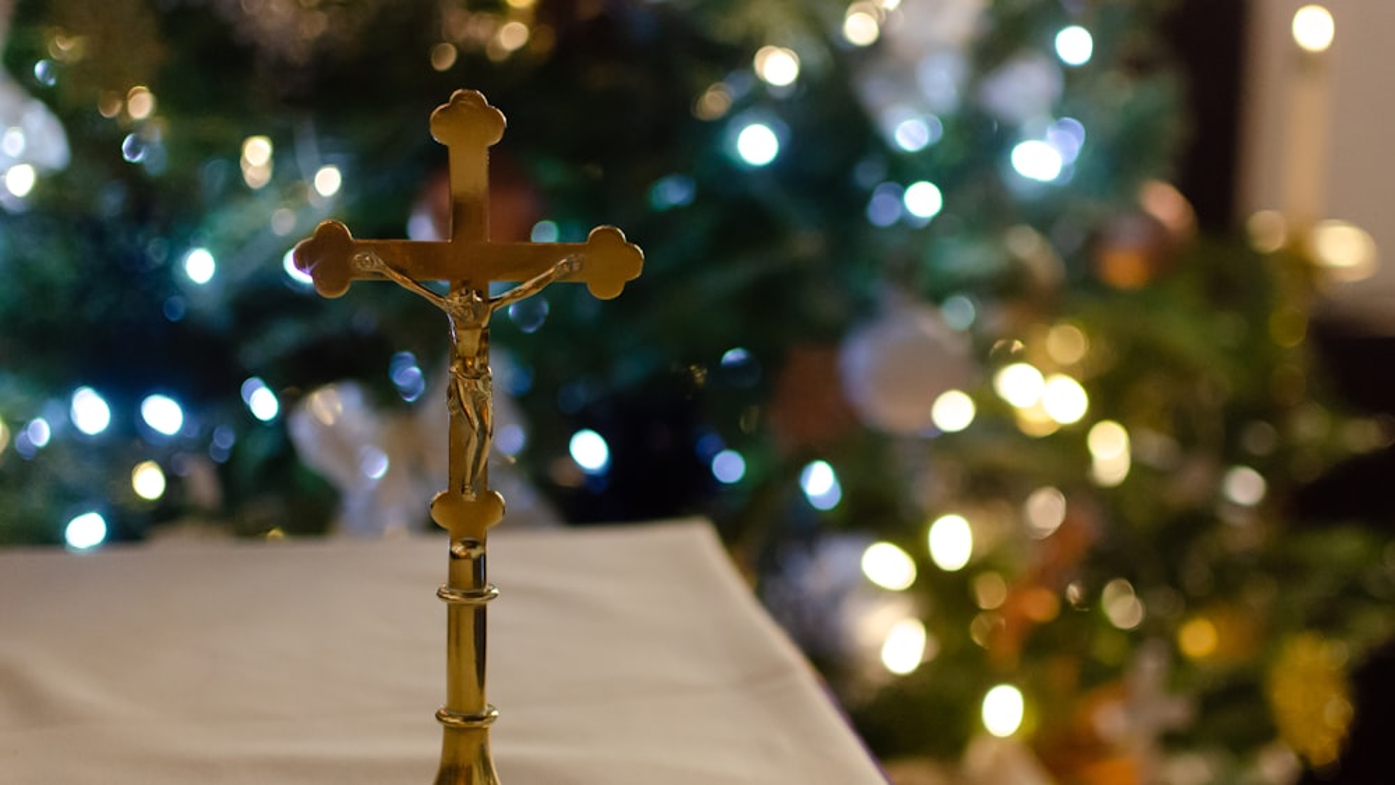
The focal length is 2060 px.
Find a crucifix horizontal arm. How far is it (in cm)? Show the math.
Position in the image: (469, 260)
Opposite edges: (296, 257), (642, 262)
Apparent span = √((642 − 296)² + (262 − 257)²) = 346 px
True span ≈ 11.5 cm
Depth = focal length × true span / apparent span = 2060 × 11.5 / 346 = 68.5 cm
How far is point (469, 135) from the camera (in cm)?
68.0
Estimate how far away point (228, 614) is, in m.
0.89
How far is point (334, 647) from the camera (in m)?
0.86
